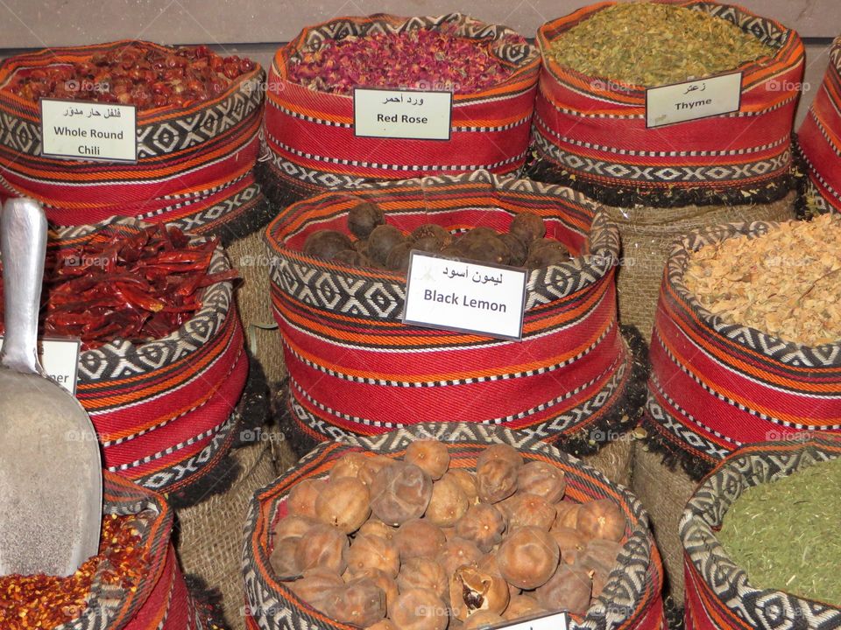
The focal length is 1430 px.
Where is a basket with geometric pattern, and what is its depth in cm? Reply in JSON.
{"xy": [450, 365], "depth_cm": 120.2}
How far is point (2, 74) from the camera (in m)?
1.469
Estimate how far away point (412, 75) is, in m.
1.464
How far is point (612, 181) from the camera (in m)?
1.446
